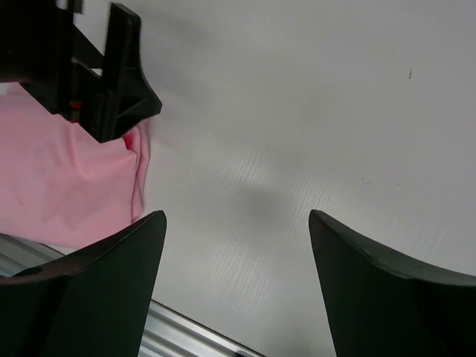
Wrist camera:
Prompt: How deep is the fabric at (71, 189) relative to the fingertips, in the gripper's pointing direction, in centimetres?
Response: 16.8

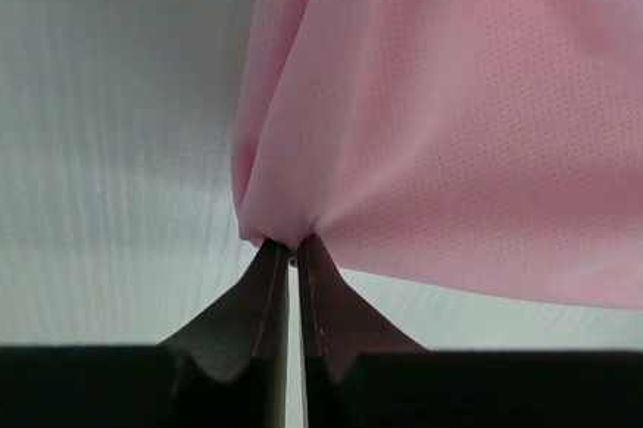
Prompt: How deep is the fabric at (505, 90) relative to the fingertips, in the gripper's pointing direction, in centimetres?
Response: 1.5

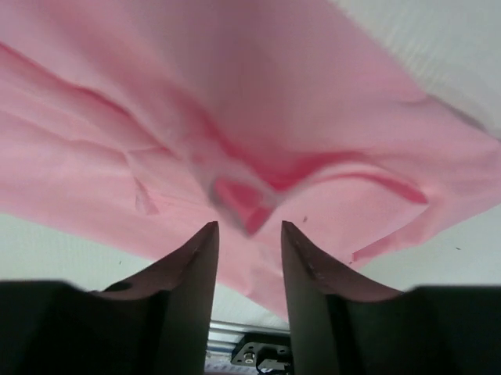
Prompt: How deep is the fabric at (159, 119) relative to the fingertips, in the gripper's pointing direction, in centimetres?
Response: 5.5

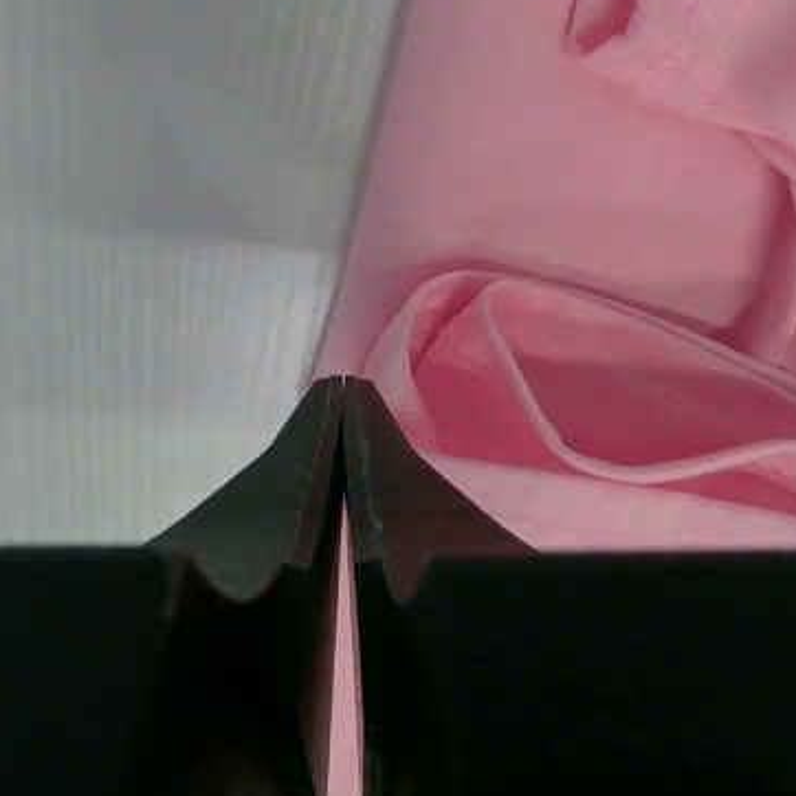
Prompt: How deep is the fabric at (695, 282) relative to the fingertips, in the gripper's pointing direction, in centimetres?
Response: 2.9

